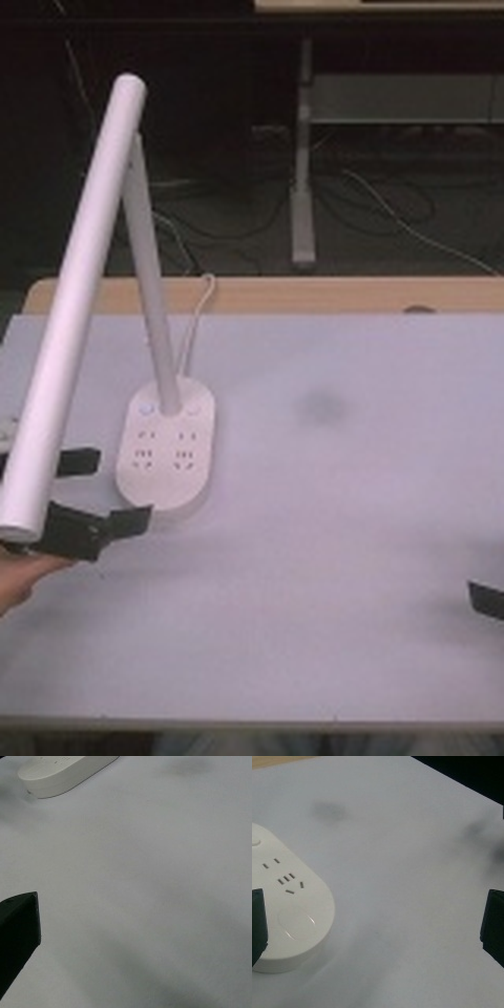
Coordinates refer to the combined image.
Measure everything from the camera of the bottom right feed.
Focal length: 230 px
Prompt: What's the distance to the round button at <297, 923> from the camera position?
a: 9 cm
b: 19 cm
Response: b: 19 cm

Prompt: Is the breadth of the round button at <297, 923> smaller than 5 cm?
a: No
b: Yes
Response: b: Yes

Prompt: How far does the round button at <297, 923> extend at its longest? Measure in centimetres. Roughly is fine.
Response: 3 cm

